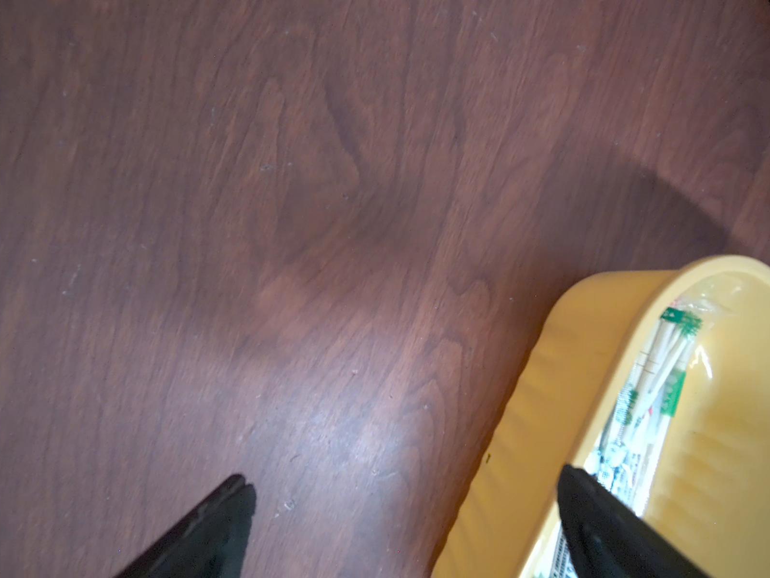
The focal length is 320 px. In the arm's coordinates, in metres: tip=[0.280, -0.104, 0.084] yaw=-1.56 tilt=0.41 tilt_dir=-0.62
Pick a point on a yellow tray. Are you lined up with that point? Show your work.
Yellow tray: at (764, 434)
Where the gripper would land: (376, 380)
Gap right in the image ≈ 0.217 m
Gap up in the image ≈ -0.038 m
Image right, in the arm's axes = (cos(yaw), sin(yaw)) = (cos(-1.56), sin(-1.56)) = (0.011, -1.000)
Image up, in the arm's axes = (-sin(yaw), cos(yaw)) = (1.000, 0.011)
Move = gap right × image right + gap up × image up = 0.217 × (0.011, -1.000) + (-0.038) × (1.000, 0.011) = (-0.036, -0.217) m
Target = tip + move = (0.280, -0.104) + (-0.036, -0.217) = (0.244, -0.321) m
Distance to move = √((-0.036)² + (-0.217)²) = 0.220 m
Lined up (within 0.02 m)? 0.220 ≥ 0.02, so no
